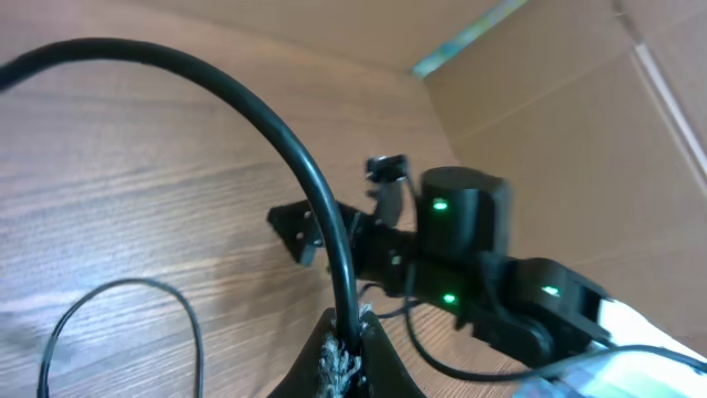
Find which of the surface at (154, 16) and the surface at (634, 338) lies farther from the camera.
[a] the surface at (634, 338)
[b] the surface at (154, 16)
-> b
Give me the depth of the surface at (299, 226).
[a] 9.6 cm
[b] 67.8 cm
[c] 35.3 cm
[d] 18.4 cm
-> c
Checking: how far is the surface at (655, 338) from my camera right now?
[a] 26.8 cm
[b] 54.5 cm
[c] 77.7 cm
[d] 38.2 cm
-> a
Find the difference in distance from the camera, the surface at (683, 37) versus the surface at (99, 227).
[a] 61.6 cm
[b] 86.7 cm
[c] 43.8 cm
[d] 31.1 cm
-> d
Range to the surface at (280, 189)?
[a] 267.6 cm
[b] 91.8 cm
[c] 53.8 cm
[d] 156.7 cm
-> c
